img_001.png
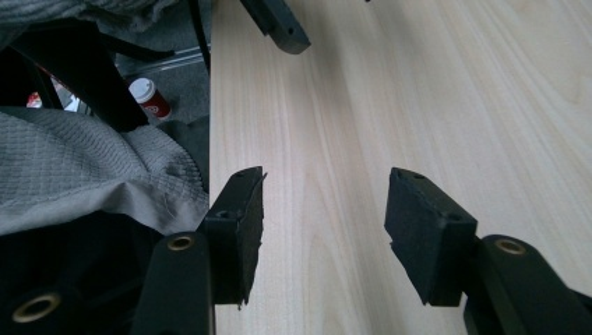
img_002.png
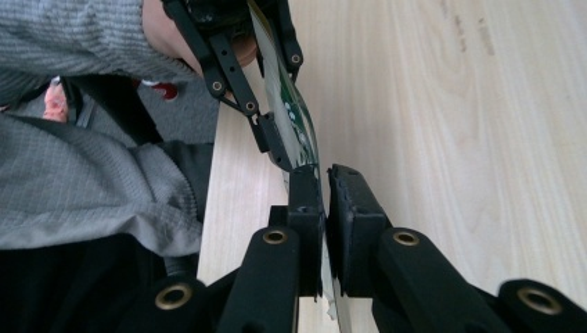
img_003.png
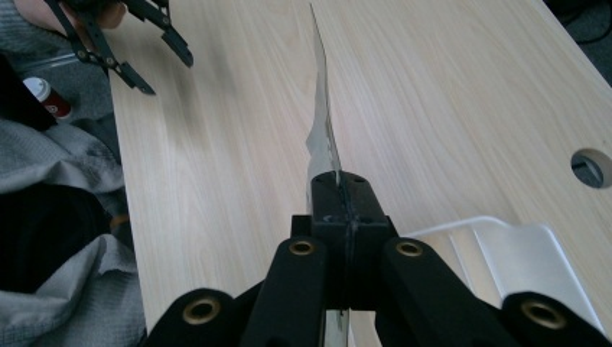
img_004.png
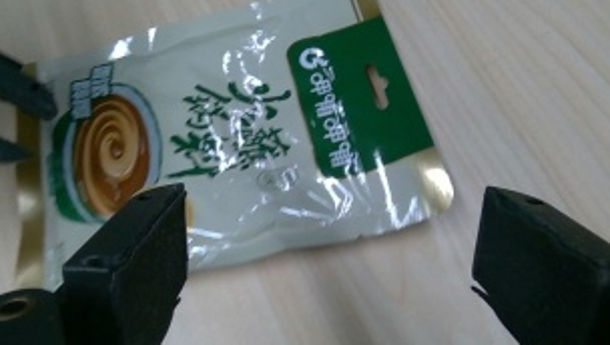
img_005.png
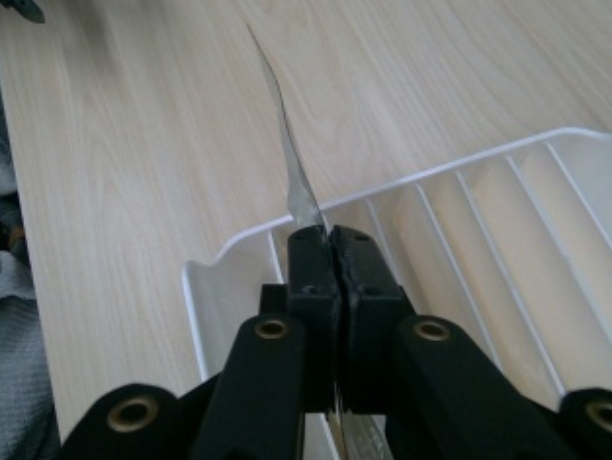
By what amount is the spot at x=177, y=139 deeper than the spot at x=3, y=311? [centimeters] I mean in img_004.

Approximately 13.1 cm.

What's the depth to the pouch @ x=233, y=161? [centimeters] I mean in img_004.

Approximately 18.9 cm.

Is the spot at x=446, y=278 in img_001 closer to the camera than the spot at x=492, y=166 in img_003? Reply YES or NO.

YES.

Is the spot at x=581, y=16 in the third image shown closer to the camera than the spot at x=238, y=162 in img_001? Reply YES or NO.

NO.

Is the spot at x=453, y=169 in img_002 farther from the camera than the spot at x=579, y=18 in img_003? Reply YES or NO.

NO.

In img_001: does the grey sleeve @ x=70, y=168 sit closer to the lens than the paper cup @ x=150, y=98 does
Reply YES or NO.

YES.

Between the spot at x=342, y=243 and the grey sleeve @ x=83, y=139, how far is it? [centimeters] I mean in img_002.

Approximately 41.3 cm.

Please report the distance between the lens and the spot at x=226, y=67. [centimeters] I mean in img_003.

Approximately 41.4 cm.

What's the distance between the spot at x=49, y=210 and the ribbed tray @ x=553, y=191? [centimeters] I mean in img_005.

Approximately 34.1 cm.

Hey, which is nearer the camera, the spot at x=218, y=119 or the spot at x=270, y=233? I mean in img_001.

The spot at x=270, y=233.

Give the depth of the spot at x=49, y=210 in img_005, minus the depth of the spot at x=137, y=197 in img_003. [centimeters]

-5.1 cm.

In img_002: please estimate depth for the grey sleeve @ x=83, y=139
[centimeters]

Approximately 38.0 cm.

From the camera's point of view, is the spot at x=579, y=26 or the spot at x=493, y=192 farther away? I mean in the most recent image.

The spot at x=579, y=26.

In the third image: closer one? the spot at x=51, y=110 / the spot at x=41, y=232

The spot at x=41, y=232.

